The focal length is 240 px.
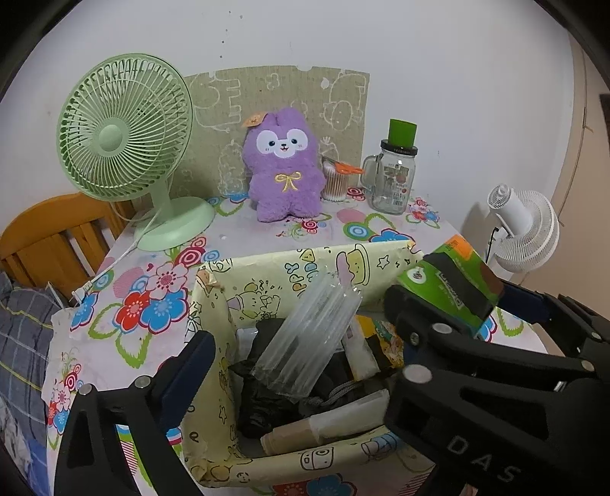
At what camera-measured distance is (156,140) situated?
217 millimetres

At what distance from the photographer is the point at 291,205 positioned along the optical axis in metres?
0.40

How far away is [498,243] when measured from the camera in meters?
0.55

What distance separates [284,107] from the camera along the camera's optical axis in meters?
0.39

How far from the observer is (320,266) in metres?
0.20

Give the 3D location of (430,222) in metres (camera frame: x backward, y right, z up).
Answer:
(-0.434, 0.255, 0.093)

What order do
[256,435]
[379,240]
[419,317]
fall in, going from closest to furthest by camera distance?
[419,317] → [256,435] → [379,240]

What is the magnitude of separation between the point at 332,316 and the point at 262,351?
0.07 metres

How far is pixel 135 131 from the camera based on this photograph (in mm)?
189

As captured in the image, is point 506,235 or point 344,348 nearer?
point 344,348

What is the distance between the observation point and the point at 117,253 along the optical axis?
335mm

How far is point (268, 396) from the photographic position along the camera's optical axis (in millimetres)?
153

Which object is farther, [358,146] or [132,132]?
[358,146]

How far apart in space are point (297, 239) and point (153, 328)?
25.0 centimetres

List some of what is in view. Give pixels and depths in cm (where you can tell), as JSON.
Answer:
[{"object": "clear plastic roll", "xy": [308, 340]}, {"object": "black bags", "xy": [263, 397], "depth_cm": 15.2}, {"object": "purple plush bunny", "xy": [282, 168], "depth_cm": 36.7}]

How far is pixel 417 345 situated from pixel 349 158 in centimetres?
50.2

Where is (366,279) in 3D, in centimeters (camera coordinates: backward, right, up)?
(-21.8, 5.6, -1.2)

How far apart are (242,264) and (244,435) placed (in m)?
0.14
